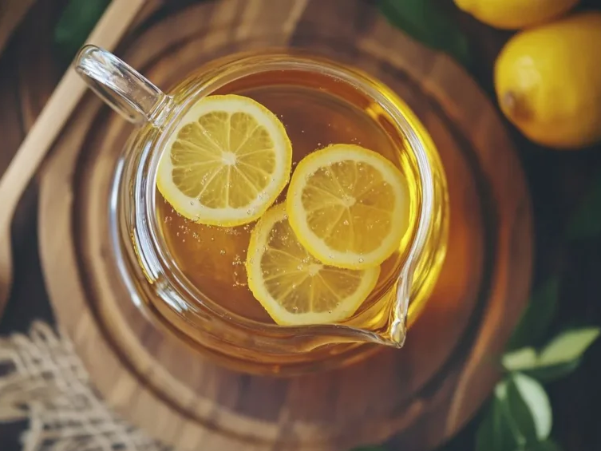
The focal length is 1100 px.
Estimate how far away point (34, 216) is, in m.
0.53
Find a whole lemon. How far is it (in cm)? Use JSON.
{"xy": [574, 78], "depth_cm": 49.5}
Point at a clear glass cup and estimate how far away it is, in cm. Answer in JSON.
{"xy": [176, 283], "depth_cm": 47.8}
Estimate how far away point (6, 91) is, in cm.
53.9
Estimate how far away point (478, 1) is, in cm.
50.1
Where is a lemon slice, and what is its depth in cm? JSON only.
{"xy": [225, 162], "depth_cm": 46.8}
